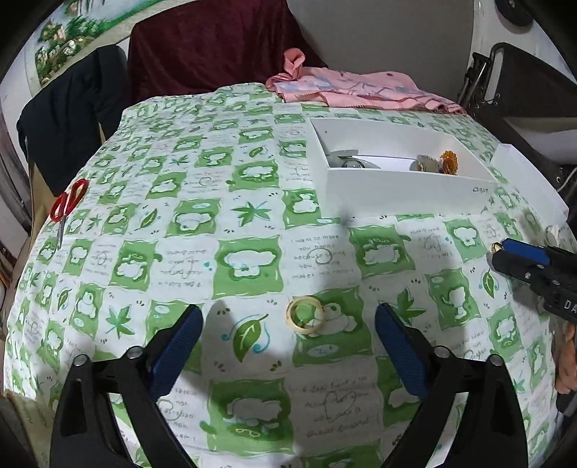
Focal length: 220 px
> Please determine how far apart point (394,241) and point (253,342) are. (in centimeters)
12.1 cm.
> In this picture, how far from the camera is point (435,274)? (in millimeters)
135 mm.
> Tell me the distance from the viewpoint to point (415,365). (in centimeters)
6.4 cm.
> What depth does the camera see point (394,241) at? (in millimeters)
154 mm.
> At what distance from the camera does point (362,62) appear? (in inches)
21.7 in.
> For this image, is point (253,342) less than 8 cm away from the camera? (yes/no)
No.
